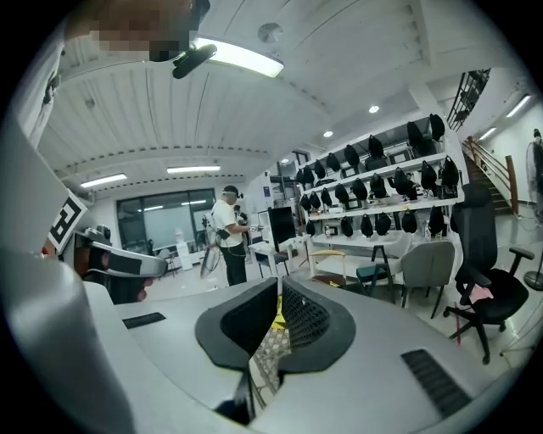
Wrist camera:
What's the range from the camera to pixel (284, 160)?
(1) 6.67m
(2) 13.99m
(3) 61.59m
(4) 29.36m
(1) 6.67m
Estimate the true distance between pixel (367, 136) and pixel (275, 215).
(1) 1.45m
(2) 2.30m
(1) 1.45m
What is the depth value of pixel (275, 215)?
(1) 6.12m
(2) 1.65m
(3) 2.55m
(4) 3.95m
(2) 1.65m
If I drew a straight line from pixel (359, 193) to pixel (166, 208), how long would it be?
(1) 5.24m
(2) 13.56m
(3) 8.43m
(1) 5.24m
Find the depth of pixel (355, 214).
(1) 2.46m
(2) 1.41m
(2) 1.41m
Depth of pixel (359, 193) from the viewer?
(1) 1.27m
(2) 0.85m
(3) 0.57m
(1) 1.27m
Report the depth value at pixel (166, 208).
(1) 3.61m
(2) 7.08m
(1) 3.61m
Which has the larger distance to the camera, pixel (249, 162) or pixel (367, 136)?
(1) pixel (367, 136)
(2) pixel (249, 162)
(2) pixel (249, 162)
